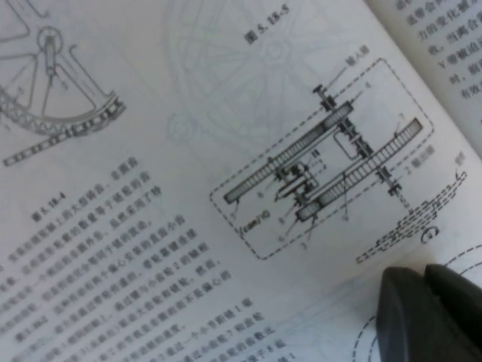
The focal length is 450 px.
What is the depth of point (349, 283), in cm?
15.3
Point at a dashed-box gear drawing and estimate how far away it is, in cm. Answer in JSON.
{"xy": [345, 154], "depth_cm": 14.3}
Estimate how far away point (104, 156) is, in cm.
15.7
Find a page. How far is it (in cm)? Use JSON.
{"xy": [221, 166], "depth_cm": 14.9}
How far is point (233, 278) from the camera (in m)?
0.15
